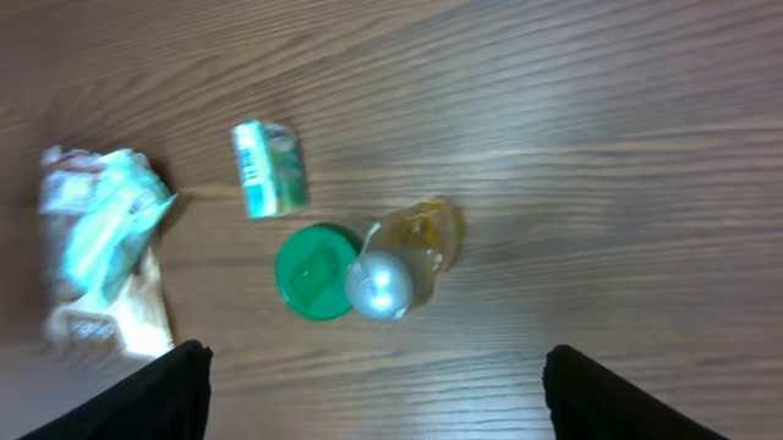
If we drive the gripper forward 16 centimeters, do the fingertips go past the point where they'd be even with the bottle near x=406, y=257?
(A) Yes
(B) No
A
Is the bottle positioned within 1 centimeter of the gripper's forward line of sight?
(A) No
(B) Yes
A
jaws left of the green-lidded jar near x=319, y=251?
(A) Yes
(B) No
B
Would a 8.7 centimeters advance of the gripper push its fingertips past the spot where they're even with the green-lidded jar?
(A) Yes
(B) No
B
